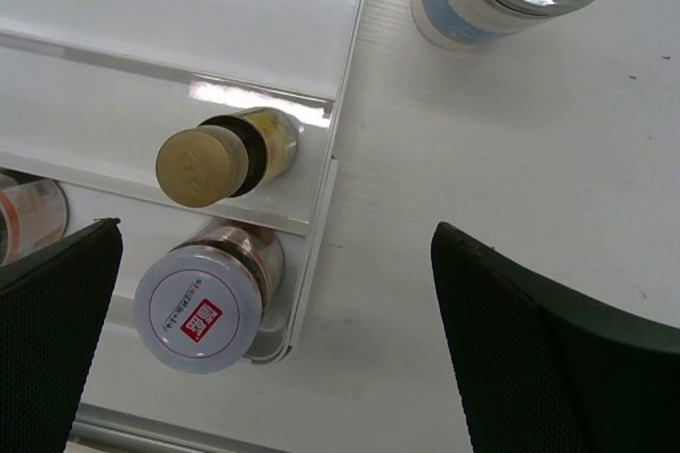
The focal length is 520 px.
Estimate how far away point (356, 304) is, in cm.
35.1
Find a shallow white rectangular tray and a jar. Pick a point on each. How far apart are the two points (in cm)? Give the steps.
Shallow white rectangular tray: pixel (99, 7), depth ~ 33.2 cm
Jar: pixel (203, 300), depth ~ 24.8 cm
Offset across the image ~ 18.6 cm
Depth offset = 33.2 - 24.8 = 8.4 cm
Total distance = sqrt(offset across the image**2 + depth offset**2) = sqrt(18.6**2 + 8.4**2) = 20.4 cm
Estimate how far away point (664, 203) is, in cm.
32.4
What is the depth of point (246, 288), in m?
0.247
